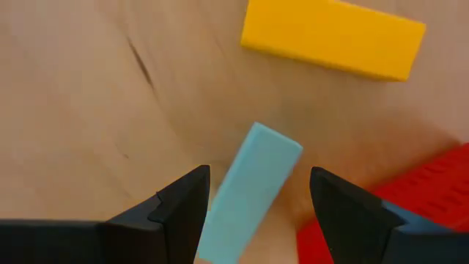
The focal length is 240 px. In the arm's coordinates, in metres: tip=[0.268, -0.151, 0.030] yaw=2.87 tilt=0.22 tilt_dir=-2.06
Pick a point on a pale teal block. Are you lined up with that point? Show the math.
Pale teal block: at (253, 186)
Where the gripper would land: (251, 158)
Offset right in the picture: about 0.002 m
Offset up in the picture: about -0.018 m
Picture right, in the arm's axes = (cos(yaw), sin(yaw)) = (cos(2.87), sin(2.87)) = (-0.963, 0.268)
Picture up, in the arm's axes = (-sin(yaw), cos(yaw)) = (-0.268, -0.963)
Move = offset right * picture right + offset up * picture up = 0.002 * (-0.963, 0.268) + (-0.018) * (-0.268, -0.963) = (0.003, 0.018) m
Goal = tip + move = (0.268, -0.151) + (0.003, 0.018) = (0.271, -0.133) m
Length of the move = sqrt(0.003^2 + 0.018^2) = 0.018 m
Lined up (within 0.02 m)? 0.018 < 0.02, so yes
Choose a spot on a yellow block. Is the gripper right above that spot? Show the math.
Yellow block: at (333, 37)
Where the gripper would land: (251, 158)
Offset right in the picture: about 0.043 m
Offset up in the picture: about 0.068 m
Picture right, in the arm's axes = (cos(yaw), sin(yaw)) = (cos(2.87), sin(2.87)) = (-0.963, 0.268)
Picture up, in the arm's axes = (-sin(yaw), cos(yaw)) = (-0.268, -0.963)
Move = offset right * picture right + offset up * picture up = 0.043 * (-0.963, 0.268) + 0.068 * (-0.268, -0.963) = (-0.060, -0.054) m
Goal = tip + move = (0.268, -0.151) + (-0.060, -0.054) = (0.208, -0.205) m
Length of the move = sqrt((-0.060)^2 + (-0.054)^2) = 0.081 m
Lined up (within 0.02 m)? 0.081 >= 0.02, so no
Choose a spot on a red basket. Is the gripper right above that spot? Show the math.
Red basket: at (432, 198)
Where the gripper would land: (251, 158)
Offset right in the picture: about 0.101 m
Offset up in the picture: about -0.020 m
Picture right, in the arm's axes = (cos(yaw), sin(yaw)) = (cos(2.87), sin(2.87)) = (-0.963, 0.268)
Picture up, in the arm's axes = (-sin(yaw), cos(yaw)) = (-0.268, -0.963)
Move = offset right * picture right + offset up * picture up = 0.101 * (-0.963, 0.268) + (-0.020) * (-0.268, -0.963) = (-0.092, 0.046) m
Goal = tip + move = (0.268, -0.151) + (-0.092, 0.046) = (0.176, -0.105) m
Length of the move = sqrt((-0.092)^2 + 0.046^2) = 0.103 m
Lined up (within 0.02 m)? 0.103 >= 0.02, so no
